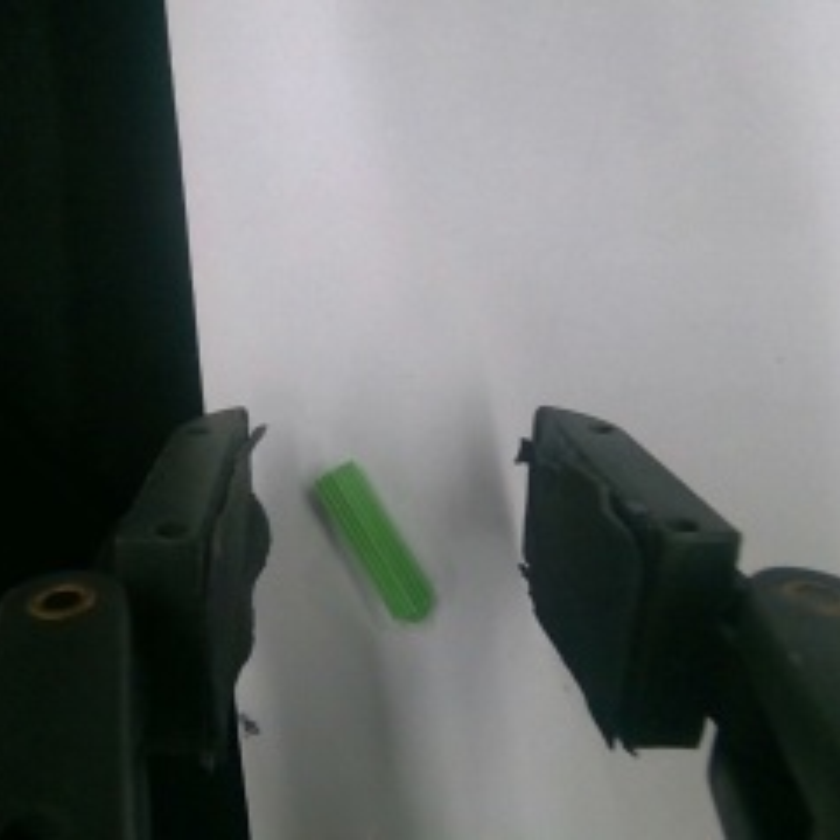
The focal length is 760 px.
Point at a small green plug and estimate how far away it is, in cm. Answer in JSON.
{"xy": [376, 540], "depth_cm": 11.4}
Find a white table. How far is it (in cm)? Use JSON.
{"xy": [670, 211], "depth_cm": 11.8}
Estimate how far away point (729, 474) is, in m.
0.12
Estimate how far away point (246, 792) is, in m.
0.12
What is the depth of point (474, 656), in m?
0.12
